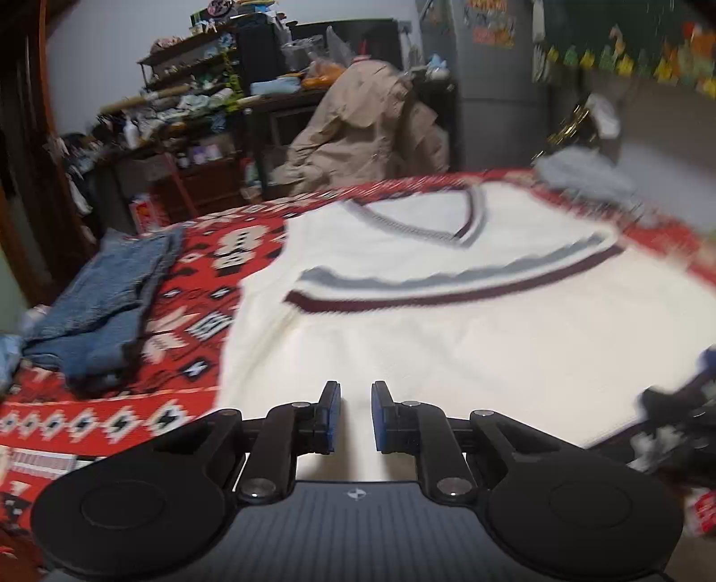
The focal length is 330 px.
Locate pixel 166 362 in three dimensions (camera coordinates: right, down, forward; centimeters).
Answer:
(-15.2, 4.0, 23.1)

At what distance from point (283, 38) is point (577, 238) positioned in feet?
5.613

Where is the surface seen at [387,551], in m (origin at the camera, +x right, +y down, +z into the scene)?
(0.005, 0.039, 0.044)

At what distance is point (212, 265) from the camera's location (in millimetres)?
366

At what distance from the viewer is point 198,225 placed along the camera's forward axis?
513 millimetres

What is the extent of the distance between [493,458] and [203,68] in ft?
7.004

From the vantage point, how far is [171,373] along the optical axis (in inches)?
8.67

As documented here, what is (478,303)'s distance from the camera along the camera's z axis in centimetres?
23.1

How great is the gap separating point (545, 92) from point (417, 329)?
1733mm

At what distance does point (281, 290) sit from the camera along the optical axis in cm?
26.6

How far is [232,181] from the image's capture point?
1532 mm

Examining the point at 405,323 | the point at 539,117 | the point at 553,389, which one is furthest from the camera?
the point at 539,117

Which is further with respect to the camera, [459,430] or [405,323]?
[405,323]

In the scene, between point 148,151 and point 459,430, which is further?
point 148,151

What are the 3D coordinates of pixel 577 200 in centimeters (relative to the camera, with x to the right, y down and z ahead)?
(33.6, -17.1, 40.7)

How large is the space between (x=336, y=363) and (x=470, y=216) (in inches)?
10.87

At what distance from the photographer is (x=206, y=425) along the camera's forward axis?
8.3cm

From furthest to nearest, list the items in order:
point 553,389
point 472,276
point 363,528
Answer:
point 472,276
point 553,389
point 363,528

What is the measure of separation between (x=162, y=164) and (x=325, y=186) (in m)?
1.159

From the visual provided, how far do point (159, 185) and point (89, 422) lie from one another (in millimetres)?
1762

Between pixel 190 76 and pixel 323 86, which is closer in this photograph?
pixel 323 86

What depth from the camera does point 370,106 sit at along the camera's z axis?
83.3 centimetres

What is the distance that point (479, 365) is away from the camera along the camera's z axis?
0.613 feet
